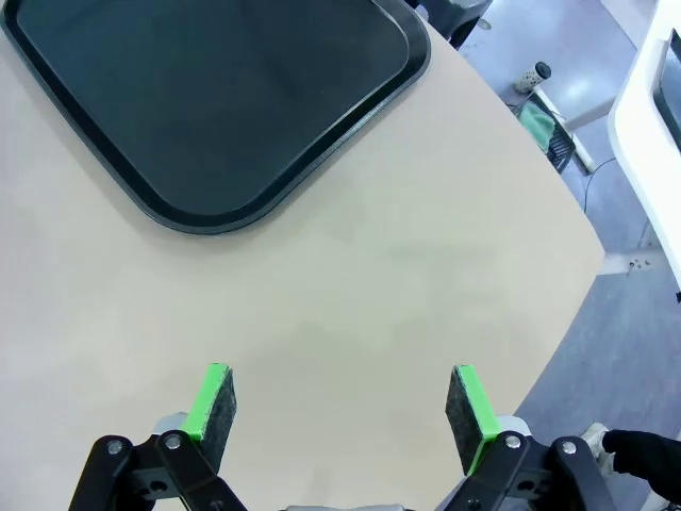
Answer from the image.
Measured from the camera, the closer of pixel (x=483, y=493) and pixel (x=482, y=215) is pixel (x=483, y=493).
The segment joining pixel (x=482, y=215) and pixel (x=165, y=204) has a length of twenty-three centimetres.
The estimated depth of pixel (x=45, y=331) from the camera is twenty centimetres.
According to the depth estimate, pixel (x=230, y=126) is twenty-four centimetres from the camera.
